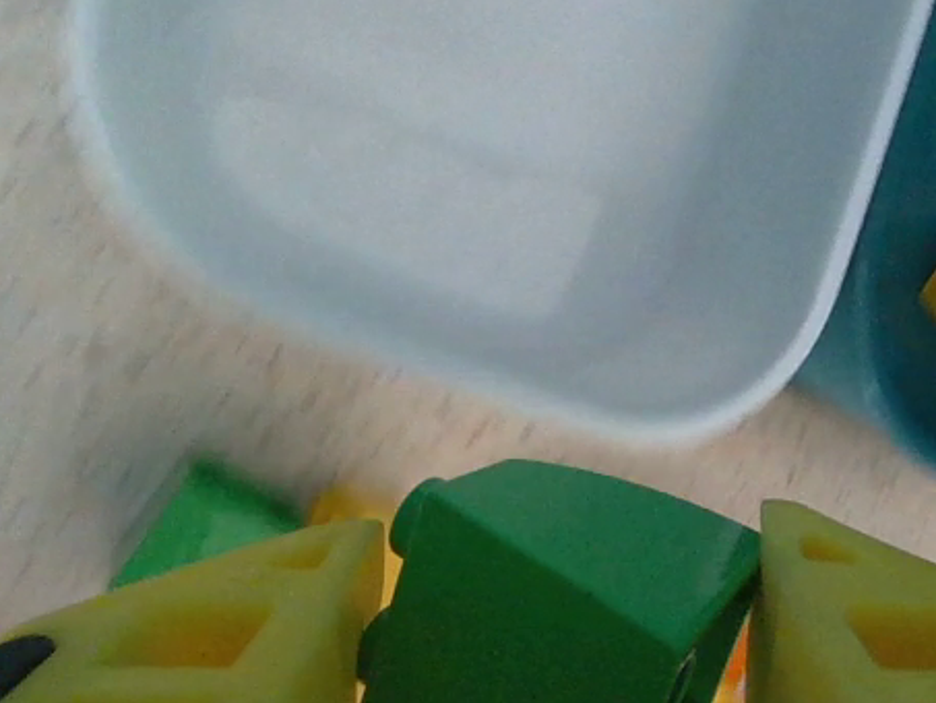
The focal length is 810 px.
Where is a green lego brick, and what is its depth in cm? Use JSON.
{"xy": [544, 594], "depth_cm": 7.1}
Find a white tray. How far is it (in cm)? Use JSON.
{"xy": [503, 73], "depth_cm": 22.1}
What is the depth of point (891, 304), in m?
0.28
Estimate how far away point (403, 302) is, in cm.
21.2
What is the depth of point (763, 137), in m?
0.22
